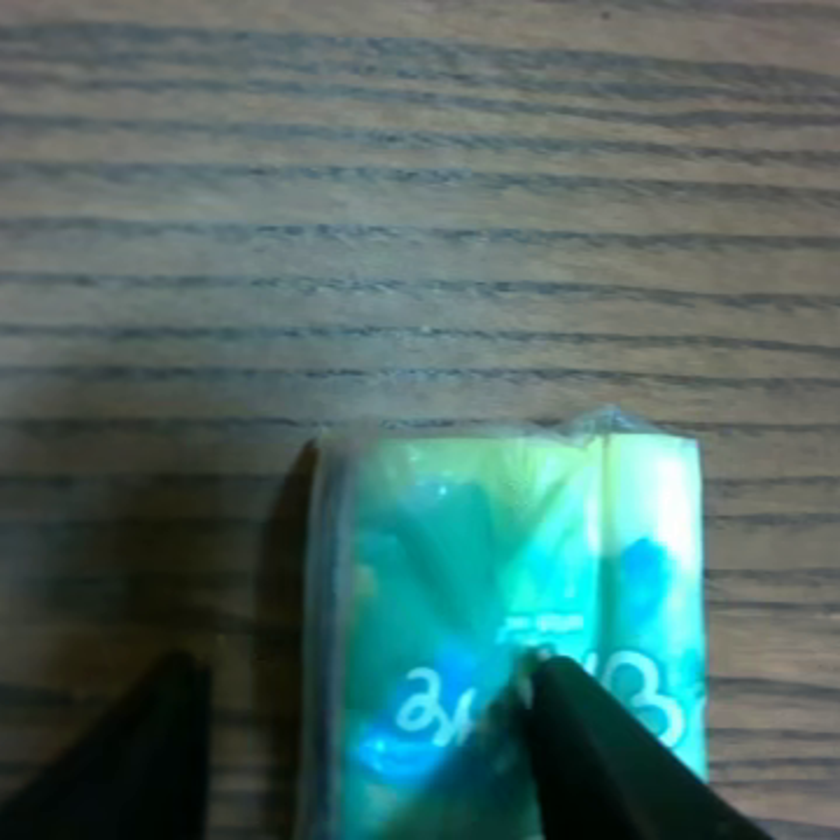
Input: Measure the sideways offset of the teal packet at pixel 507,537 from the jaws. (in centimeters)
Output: Right 1.4 centimeters.
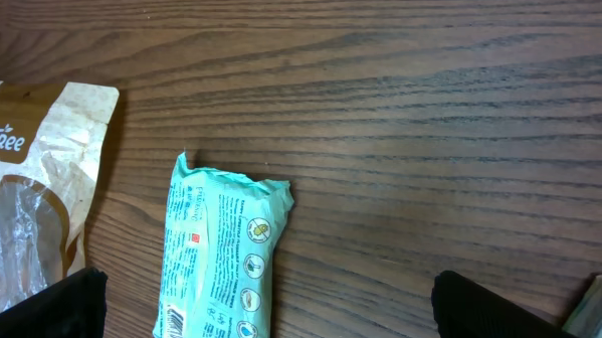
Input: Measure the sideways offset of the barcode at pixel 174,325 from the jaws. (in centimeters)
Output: Left 6.2 centimeters.
